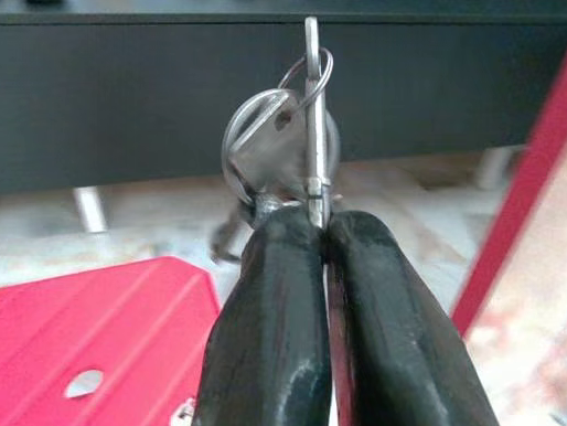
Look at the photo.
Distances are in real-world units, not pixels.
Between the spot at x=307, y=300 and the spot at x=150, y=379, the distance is 36.7 centimetres.
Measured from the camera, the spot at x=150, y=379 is 38.5 centimetres away.
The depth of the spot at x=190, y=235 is 110.3 centimetres.
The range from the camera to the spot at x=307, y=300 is 6.3 centimetres.
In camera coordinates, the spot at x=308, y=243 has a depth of 7.7 centimetres.
